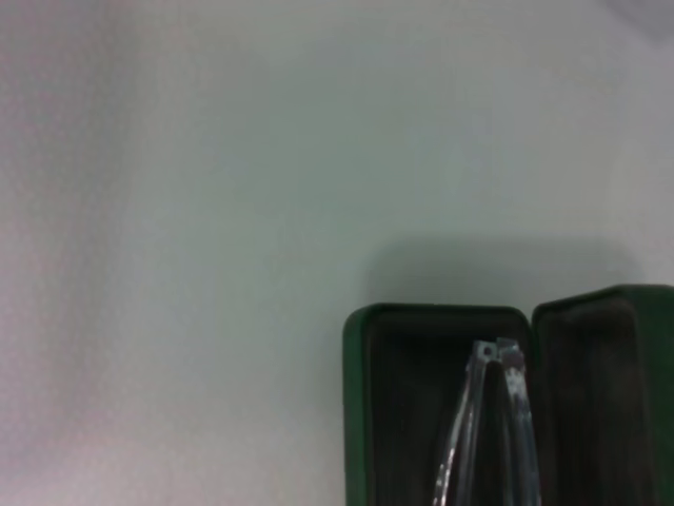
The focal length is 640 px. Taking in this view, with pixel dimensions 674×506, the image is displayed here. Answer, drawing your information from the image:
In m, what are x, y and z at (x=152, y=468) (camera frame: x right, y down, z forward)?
(-0.057, 0.064, 0.192)

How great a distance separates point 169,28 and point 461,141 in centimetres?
11.1

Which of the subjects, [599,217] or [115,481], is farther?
[599,217]

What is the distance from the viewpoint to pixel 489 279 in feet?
0.758

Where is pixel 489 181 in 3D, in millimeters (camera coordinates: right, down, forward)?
(54, -27, 238)

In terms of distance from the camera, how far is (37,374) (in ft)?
0.618

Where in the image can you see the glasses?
(518, 422)

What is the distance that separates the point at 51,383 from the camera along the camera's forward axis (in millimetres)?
189

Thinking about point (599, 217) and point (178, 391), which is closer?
point (178, 391)

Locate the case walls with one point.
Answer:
[358, 401]

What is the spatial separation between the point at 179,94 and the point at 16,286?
0.260 ft

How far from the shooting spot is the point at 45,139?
0.200m

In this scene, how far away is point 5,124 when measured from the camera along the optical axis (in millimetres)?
198

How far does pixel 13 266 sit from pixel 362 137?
0.395 feet

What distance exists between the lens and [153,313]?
19.9 centimetres

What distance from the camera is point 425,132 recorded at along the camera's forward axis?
0.773 ft

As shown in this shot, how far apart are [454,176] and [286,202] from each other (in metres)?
0.064

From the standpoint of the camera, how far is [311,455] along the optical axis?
204 mm
